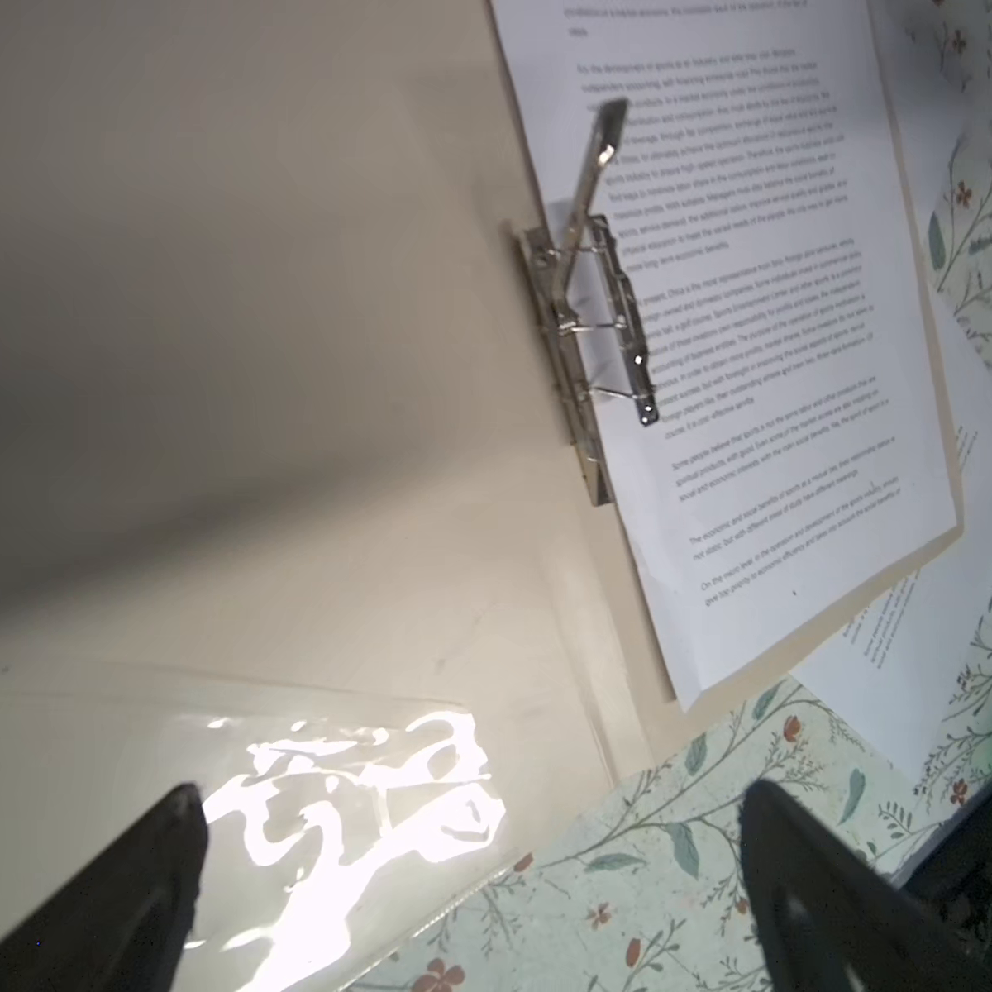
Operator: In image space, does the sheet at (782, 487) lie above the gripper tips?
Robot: Yes
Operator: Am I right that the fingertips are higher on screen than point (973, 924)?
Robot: Yes
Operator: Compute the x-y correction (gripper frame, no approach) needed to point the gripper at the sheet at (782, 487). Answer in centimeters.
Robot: Right: 14.7 centimeters, down: 2.5 centimeters
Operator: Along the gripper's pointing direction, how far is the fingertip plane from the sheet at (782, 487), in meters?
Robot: 0.169 meters
